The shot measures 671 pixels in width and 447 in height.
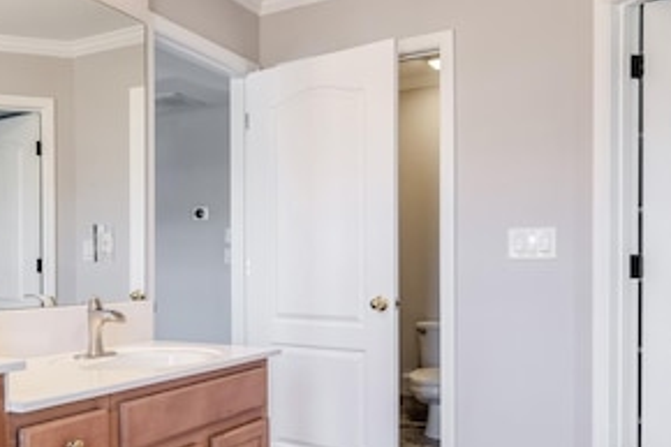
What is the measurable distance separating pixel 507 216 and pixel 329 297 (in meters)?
0.78

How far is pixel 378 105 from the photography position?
3031mm

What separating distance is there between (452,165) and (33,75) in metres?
1.69

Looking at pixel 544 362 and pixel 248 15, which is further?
pixel 248 15

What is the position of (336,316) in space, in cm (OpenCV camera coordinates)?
(0, 40, 304)

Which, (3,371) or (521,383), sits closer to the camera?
(3,371)

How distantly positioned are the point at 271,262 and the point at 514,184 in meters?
1.05

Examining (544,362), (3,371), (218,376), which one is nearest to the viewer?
(3,371)

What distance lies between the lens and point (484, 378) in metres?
2.94

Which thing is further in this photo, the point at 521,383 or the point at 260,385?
the point at 521,383

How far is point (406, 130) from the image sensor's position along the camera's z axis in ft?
16.1

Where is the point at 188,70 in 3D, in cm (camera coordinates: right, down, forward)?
(-83, -83, 398)

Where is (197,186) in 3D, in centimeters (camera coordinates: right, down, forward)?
(-94, -24, 476)

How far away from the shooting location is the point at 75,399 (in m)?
1.40

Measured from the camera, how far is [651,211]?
2680mm

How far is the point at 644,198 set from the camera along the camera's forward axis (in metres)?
2.70

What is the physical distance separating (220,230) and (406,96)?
148cm

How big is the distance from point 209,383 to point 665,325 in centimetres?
164

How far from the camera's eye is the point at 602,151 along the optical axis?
269 cm

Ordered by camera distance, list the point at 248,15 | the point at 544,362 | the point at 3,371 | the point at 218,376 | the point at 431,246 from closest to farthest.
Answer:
the point at 3,371
the point at 218,376
the point at 544,362
the point at 248,15
the point at 431,246

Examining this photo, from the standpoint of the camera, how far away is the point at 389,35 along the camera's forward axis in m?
3.24

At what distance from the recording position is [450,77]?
10.2 feet

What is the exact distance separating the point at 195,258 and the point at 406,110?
1.69 meters
